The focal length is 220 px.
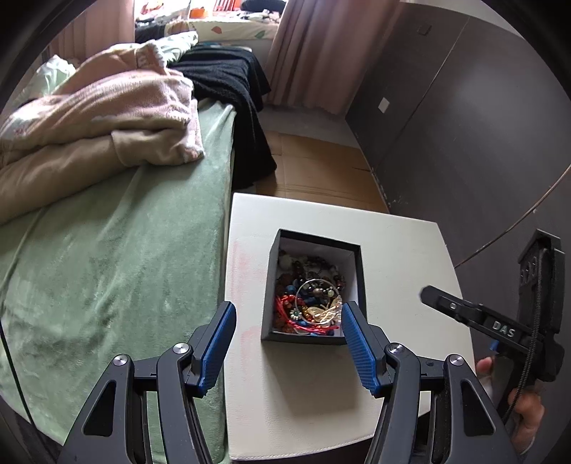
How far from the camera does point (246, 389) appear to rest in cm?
19.8

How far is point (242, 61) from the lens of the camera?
0.665 meters

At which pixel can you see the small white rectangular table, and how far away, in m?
(400, 257), 0.341 m

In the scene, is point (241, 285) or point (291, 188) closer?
point (241, 285)

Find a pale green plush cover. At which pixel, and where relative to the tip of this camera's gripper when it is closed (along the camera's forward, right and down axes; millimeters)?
[107, 257], offset (90, -240, -22)

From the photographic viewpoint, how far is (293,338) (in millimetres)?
202

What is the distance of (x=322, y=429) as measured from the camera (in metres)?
0.187

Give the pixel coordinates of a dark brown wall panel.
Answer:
[464,143]

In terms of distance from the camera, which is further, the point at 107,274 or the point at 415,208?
the point at 415,208

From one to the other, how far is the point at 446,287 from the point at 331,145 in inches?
45.49

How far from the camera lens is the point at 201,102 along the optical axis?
43.6cm

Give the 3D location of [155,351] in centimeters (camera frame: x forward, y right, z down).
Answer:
(19.2, -14.6, 11.4)

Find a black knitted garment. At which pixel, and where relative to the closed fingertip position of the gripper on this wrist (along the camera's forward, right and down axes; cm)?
[228, 82], offset (34.2, -16.4, -49.9)

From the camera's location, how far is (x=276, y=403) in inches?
7.73

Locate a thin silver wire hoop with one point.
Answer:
(314, 300)

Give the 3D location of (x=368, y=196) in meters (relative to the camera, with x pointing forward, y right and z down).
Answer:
(1.083, 0.430, -0.274)

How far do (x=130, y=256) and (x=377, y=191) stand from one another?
1188 mm

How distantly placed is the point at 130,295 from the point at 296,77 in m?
1.503

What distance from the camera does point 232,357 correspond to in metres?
0.212

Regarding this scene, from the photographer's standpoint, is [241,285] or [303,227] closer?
[241,285]

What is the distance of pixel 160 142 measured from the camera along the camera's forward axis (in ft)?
0.947

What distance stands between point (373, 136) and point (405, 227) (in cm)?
107.7
